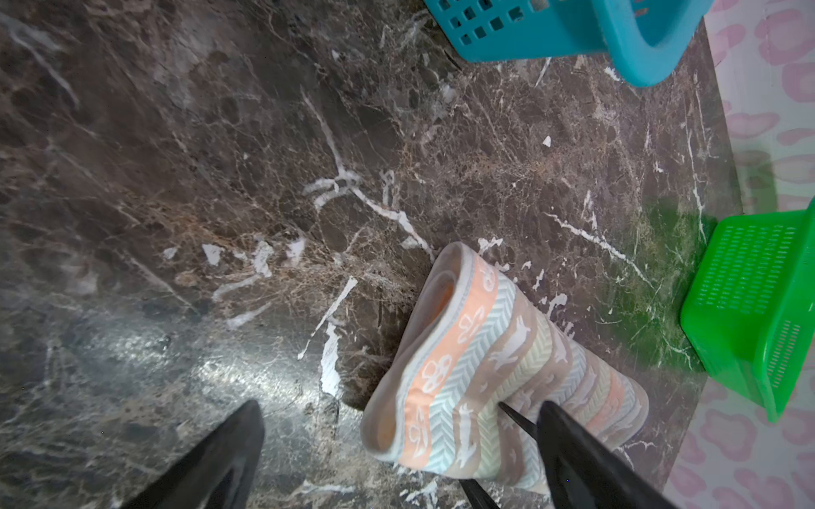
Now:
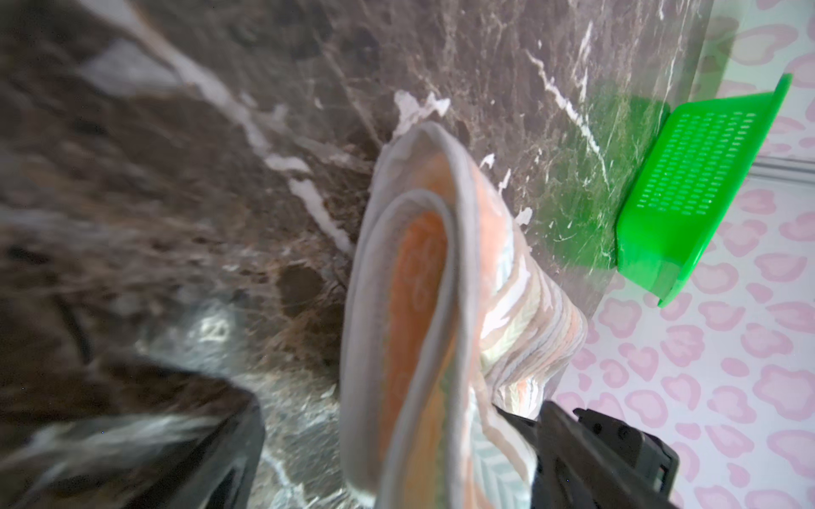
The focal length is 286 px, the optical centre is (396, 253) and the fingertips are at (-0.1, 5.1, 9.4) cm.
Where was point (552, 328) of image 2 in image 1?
[576, 382]
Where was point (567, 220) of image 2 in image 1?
[606, 307]
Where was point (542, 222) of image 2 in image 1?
[578, 305]
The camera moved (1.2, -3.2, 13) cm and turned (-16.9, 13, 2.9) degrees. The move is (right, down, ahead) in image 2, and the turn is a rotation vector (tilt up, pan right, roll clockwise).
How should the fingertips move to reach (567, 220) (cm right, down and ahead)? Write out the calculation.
Same point in image 1: (606, 307)
Lens distortion: small
Without the rotation = (606, 307) rotated by (16.9, -13, -2.9) degrees = (518, 212)
Disparity in x = 518 - 567 = -49 px
Pixels from centre = 518 - 396 = 122 px
Depth = (focal length * move right - pixels from centre * move ahead) / disparity = (286 * 1.2 - 122 * 13) / (-49) = (343.2 - 1586) / (-49) = -1242.8 / (-49) = 25.4 cm
Right of the camera ~ 15.2 cm
Down from the camera ~ -2.8 cm
Offset = (right, down, depth) - fingertips = (15.2, -2.8, 25.4) - (-0.1, 5.1, 9.4) = (15.3, -7.9, 16.0) cm
Would the fingertips close on that exact spot? no
